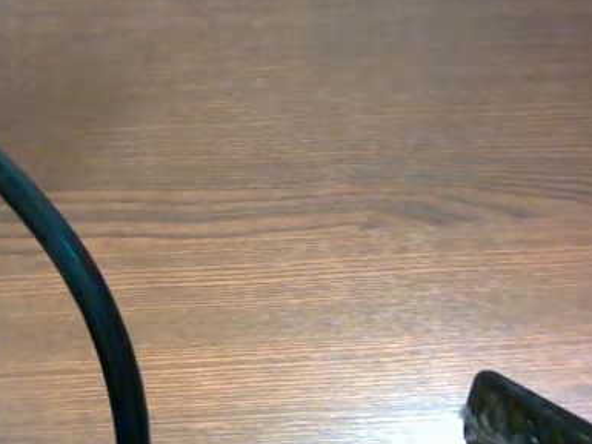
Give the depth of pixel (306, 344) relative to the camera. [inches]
roughly 11.3 inches

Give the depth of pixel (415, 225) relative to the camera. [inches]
roughly 12.2 inches

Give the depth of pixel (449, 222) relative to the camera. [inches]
roughly 12.4 inches

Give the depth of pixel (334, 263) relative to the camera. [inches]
roughly 11.7 inches

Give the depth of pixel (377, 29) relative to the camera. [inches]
roughly 13.0 inches

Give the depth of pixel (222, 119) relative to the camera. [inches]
roughly 11.9 inches

